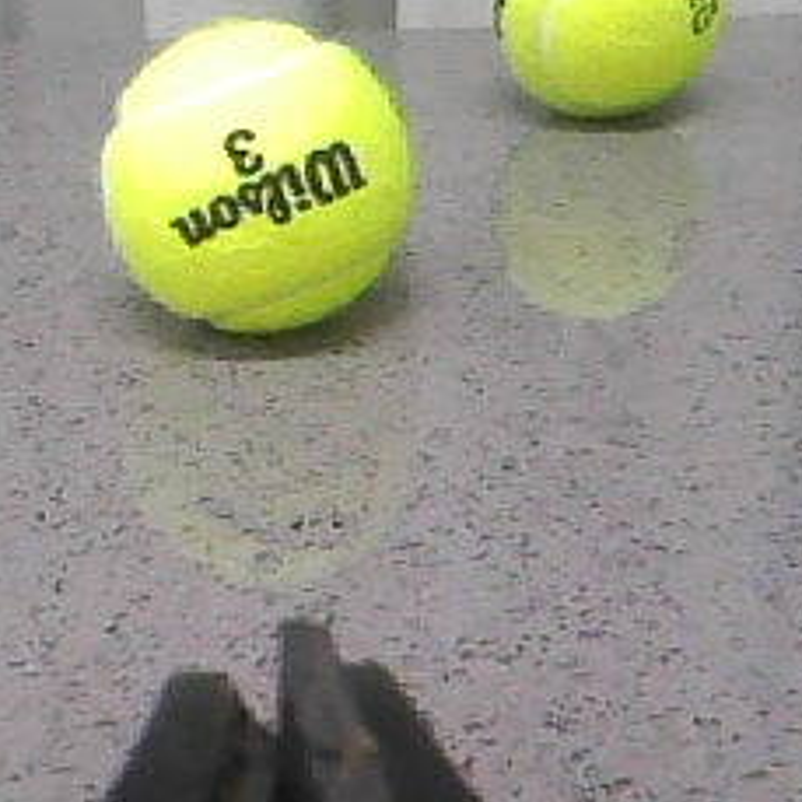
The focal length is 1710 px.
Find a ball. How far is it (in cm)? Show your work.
Location: (253, 152)
Edge pixels: (103, 176), (411, 176)
Span in the image = 411 − 103 = 308 px
Actual span ≈ 6.8 cm
Depth = focal length × actual span / span in the image = 1710 × 6.8 / 308 = 37.8 cm
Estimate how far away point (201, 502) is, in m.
0.324
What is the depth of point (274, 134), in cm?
36.0
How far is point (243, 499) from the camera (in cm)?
32.3
